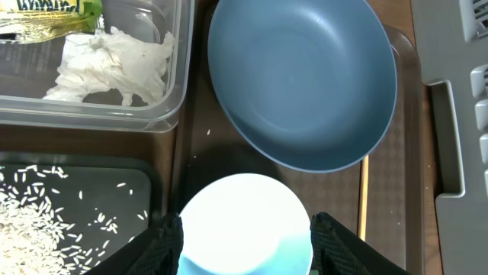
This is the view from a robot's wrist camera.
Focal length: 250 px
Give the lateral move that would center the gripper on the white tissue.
left 9.9 centimetres

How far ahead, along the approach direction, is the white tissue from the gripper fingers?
11.7 centimetres

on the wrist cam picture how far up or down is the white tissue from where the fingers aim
up 4.3 centimetres

